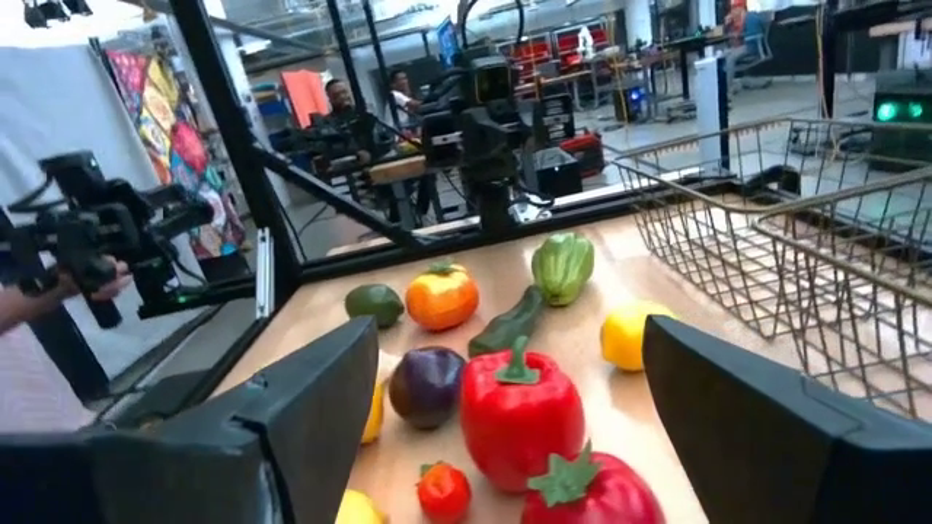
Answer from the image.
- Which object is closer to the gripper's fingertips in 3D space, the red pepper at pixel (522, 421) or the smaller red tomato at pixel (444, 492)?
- the red pepper
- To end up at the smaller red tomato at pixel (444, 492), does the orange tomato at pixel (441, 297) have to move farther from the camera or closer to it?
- closer
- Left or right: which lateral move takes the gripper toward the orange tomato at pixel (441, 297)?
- left
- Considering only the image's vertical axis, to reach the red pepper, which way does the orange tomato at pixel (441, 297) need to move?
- down
